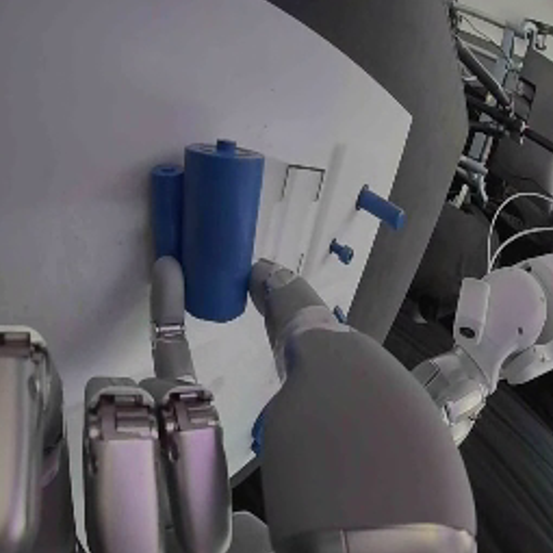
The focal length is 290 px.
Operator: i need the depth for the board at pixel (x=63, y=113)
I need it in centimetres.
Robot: 8.1
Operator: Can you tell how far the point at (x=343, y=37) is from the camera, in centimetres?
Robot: 18.4
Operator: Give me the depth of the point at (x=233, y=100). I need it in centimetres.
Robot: 13.7
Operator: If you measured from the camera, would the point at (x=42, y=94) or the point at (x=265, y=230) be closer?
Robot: point at (x=42, y=94)
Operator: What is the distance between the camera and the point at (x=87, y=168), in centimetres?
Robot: 9.5
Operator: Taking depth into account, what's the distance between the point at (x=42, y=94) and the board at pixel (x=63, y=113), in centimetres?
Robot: 1.0
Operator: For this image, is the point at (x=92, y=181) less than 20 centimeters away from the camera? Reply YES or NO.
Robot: YES
